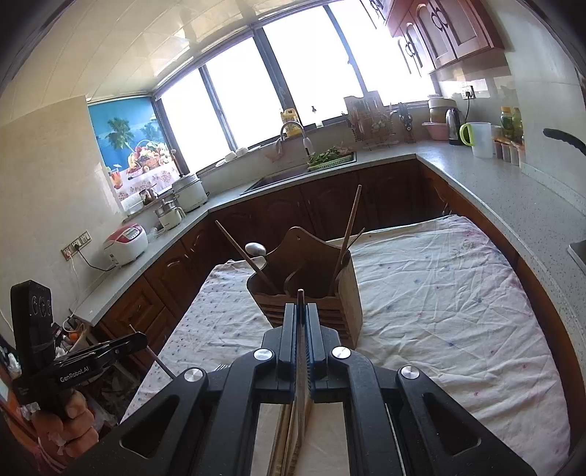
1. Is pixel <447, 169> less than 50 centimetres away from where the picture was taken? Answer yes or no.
No
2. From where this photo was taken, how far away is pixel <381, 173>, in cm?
114.1
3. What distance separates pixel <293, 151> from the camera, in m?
1.691
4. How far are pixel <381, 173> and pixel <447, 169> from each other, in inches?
18.9
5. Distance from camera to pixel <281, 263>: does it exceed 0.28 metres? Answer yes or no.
Yes
